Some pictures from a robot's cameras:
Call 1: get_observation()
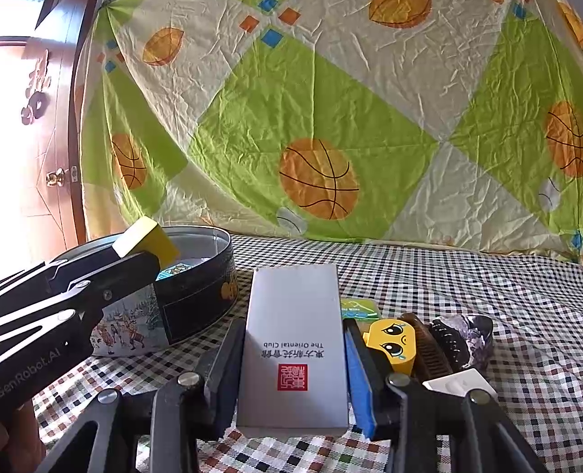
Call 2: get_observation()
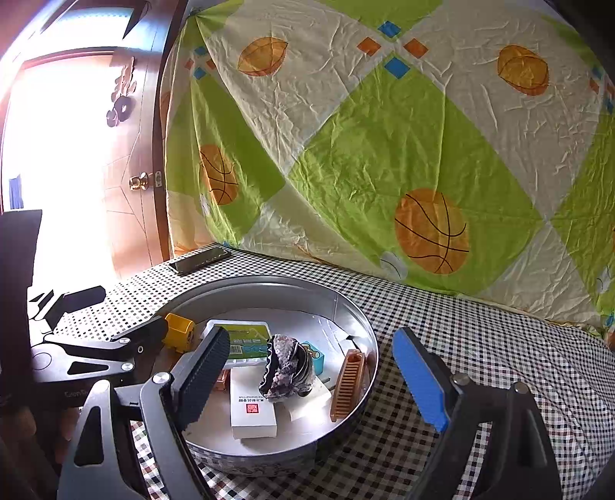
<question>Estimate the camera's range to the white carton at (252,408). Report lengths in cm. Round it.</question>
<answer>18 cm</answer>
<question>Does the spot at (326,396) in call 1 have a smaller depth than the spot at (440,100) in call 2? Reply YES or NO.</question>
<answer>YES</answer>
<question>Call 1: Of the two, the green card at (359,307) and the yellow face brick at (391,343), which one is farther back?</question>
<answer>the green card</answer>
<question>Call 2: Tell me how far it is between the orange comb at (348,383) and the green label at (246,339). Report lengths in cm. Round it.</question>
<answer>12 cm</answer>
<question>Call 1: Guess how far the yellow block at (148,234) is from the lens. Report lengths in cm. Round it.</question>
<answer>14 cm</answer>
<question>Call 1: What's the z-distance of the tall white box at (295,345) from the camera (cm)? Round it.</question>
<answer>10 cm</answer>
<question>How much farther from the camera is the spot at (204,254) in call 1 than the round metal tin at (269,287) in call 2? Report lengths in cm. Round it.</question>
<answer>8 cm</answer>
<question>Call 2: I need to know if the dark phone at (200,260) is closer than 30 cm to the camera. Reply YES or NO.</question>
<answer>NO</answer>
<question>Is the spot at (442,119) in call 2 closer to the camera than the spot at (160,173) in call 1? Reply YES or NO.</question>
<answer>YES</answer>
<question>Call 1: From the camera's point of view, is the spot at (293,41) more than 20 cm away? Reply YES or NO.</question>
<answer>YES</answer>
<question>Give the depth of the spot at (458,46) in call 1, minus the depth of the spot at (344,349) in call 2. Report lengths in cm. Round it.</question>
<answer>8 cm</answer>
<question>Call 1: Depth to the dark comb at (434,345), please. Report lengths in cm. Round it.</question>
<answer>20 cm</answer>
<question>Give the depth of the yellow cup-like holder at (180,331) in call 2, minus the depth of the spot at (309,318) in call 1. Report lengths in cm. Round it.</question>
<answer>12 cm</answer>
